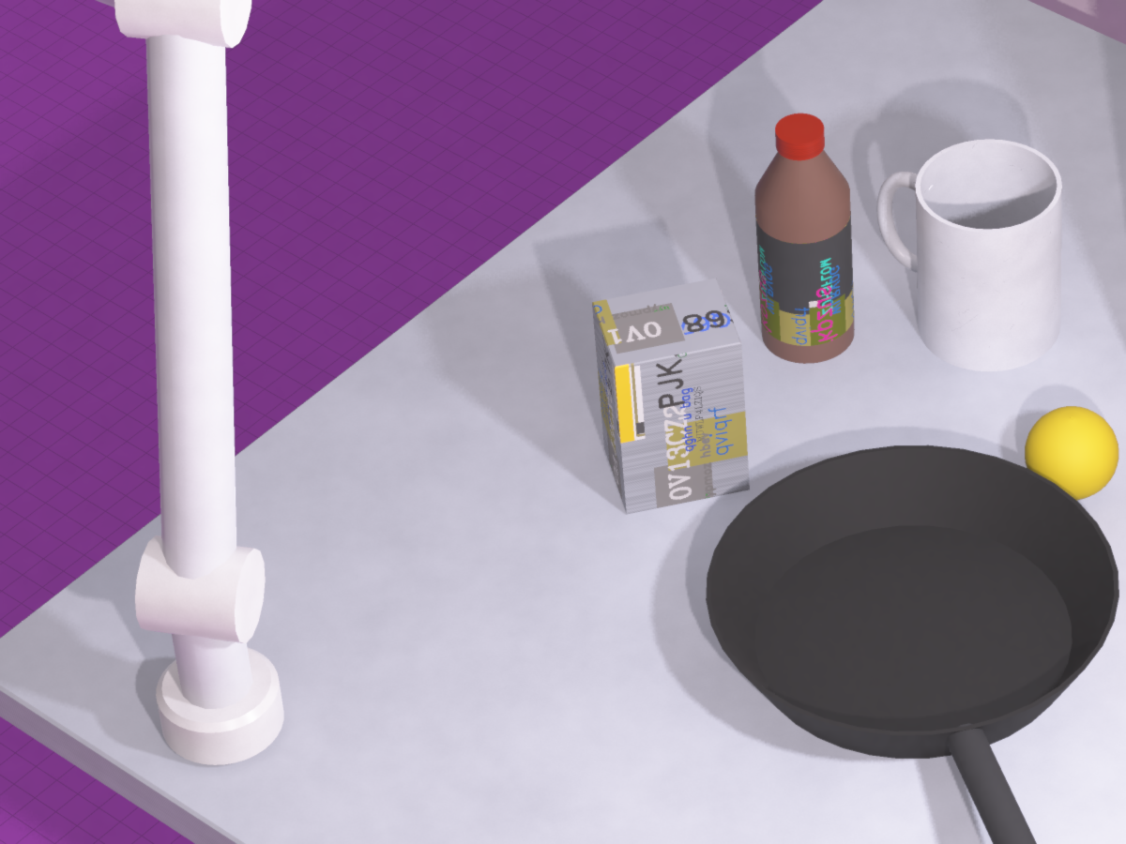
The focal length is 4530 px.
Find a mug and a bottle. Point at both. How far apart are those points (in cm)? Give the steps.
Mug: at (983, 252), depth: about 276.9 cm
Bottle: at (804, 247), depth: about 278.6 cm
Offset in the image plane: about 10.9 cm
Depth offset = 278.6 - 276.9 = 1.7 cm
Total distance = sqrt(offset in the image plane^2 + depth offset^2) = sqrt(10.9^2 + 1.7^2) = 11.0 cm
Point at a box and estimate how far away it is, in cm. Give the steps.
Pixel: (672, 395)
Edges: (652, 291), (693, 500)
Span in the image = sqrt((693 - 652)^2 + (500 - 291)^2) = 213 px
Physical span: about 13.4 cm
Distance = focal length * physical span / span in the image = 4530 * 13.4 / 213 = 285.0 cm
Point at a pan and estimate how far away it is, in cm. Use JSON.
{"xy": [916, 606], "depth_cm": 268.0}
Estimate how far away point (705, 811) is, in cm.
257.6
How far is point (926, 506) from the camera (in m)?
2.728
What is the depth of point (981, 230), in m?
2.759
